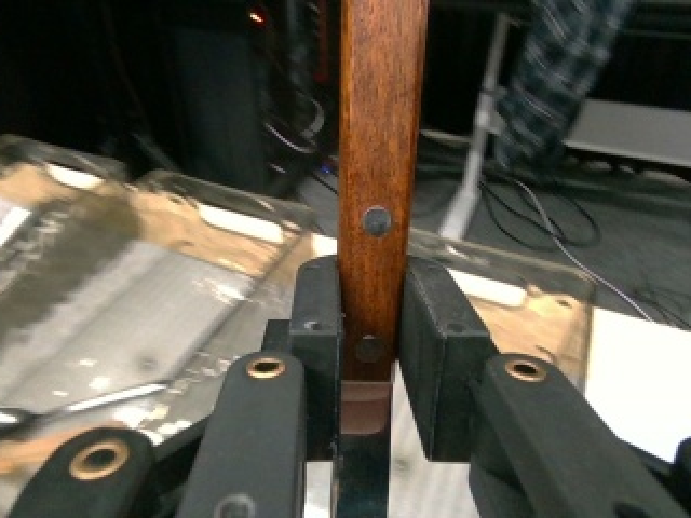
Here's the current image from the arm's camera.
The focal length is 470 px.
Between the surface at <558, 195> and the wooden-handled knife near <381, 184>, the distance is 1.8 metres.
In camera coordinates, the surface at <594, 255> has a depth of 1.5 metres.
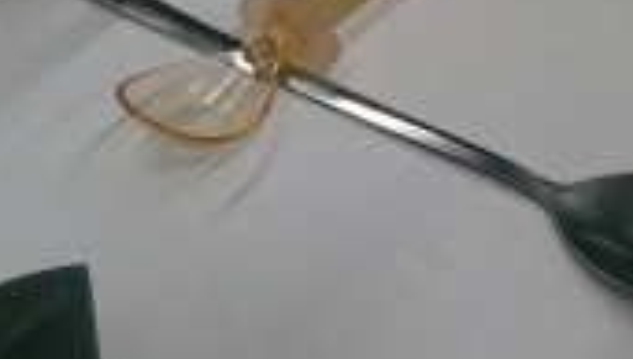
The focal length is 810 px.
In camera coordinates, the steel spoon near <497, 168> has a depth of 0.2 metres.
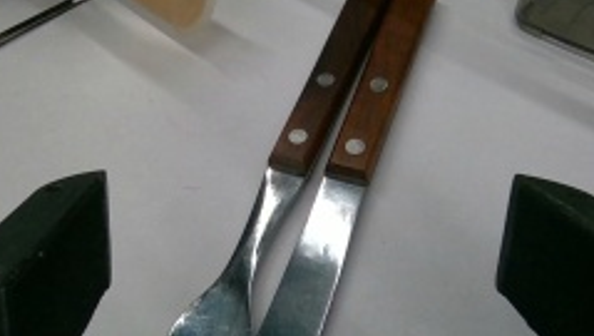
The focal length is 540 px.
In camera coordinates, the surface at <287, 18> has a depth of 0.2 metres.
